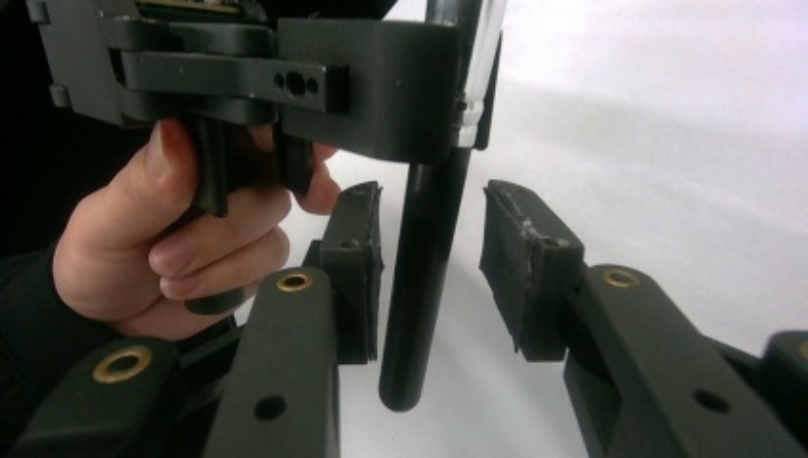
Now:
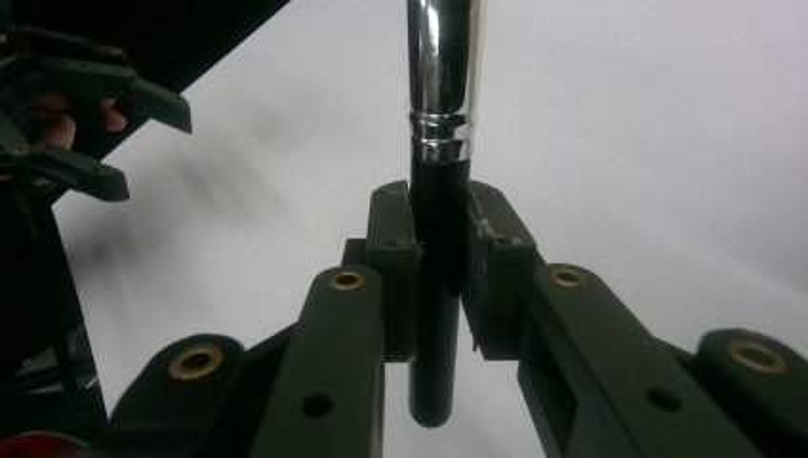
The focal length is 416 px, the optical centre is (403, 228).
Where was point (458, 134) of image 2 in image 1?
moved
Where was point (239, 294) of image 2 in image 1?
hidden
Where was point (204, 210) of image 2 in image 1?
hidden
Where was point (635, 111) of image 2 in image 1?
out of view
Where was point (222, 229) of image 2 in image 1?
hidden
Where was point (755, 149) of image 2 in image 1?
out of view
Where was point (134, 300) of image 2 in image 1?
hidden
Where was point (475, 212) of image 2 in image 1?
on the gripper
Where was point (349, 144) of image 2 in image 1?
[505, 125]
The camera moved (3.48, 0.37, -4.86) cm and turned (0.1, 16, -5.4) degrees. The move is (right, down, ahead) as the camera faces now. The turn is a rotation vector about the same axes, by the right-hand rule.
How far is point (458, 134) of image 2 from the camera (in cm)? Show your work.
Same point in image 1: it moved, so can't triangulate
Depth ≈ 8.8 cm
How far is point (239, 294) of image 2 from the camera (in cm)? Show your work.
Same point in image 1: hidden, so can't triangulate
Depth ≈ 26.1 cm
